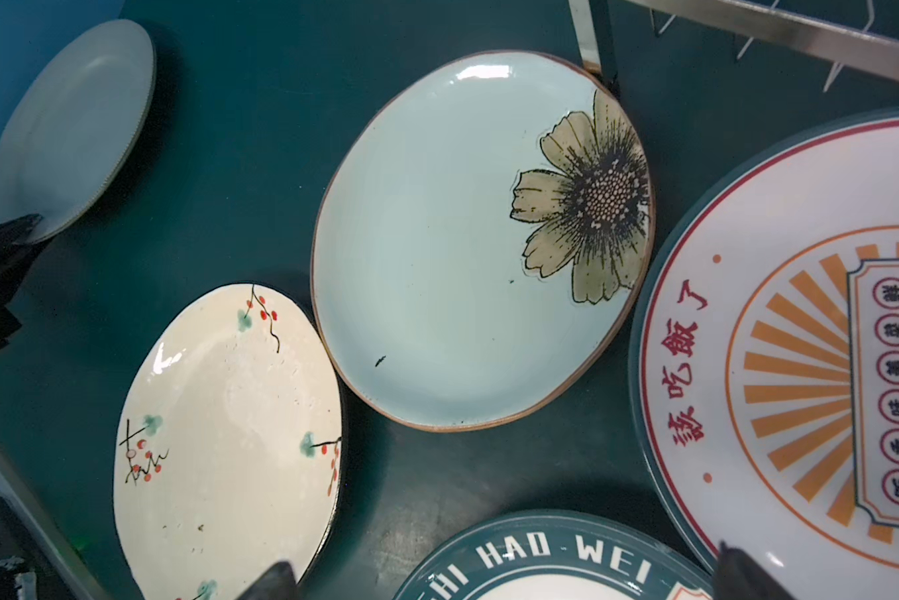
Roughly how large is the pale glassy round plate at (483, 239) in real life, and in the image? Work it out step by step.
Physical size ≈ 19.7 cm
Opposite edges: (367, 402), (596, 83)
Size in the image = √((596 - 367)² + (402 - 83)²) = 393 px
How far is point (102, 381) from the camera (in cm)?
37.0
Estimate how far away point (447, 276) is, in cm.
25.7
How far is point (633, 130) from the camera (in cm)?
21.5
